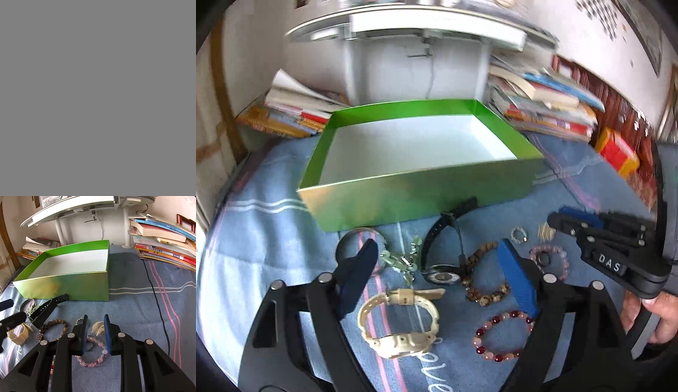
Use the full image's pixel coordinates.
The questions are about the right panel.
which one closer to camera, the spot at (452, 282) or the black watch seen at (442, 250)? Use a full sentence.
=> Of the spot at (452, 282) and the black watch seen at (442, 250), the one in front from the camera's view is the spot at (452, 282).
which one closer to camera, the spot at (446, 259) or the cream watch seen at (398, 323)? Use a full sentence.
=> Of the spot at (446, 259) and the cream watch seen at (398, 323), the one in front from the camera's view is the cream watch seen at (398, 323).
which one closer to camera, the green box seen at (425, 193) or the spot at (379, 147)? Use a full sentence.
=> Of the green box seen at (425, 193) and the spot at (379, 147), the one in front from the camera's view is the green box seen at (425, 193).
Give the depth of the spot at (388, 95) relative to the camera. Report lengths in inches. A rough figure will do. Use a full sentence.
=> The spot at (388, 95) appears at a camera distance of 19 inches.
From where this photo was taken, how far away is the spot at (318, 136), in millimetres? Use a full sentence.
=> The spot at (318, 136) appears at a camera distance of 333 millimetres.
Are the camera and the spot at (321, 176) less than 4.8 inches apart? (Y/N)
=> N
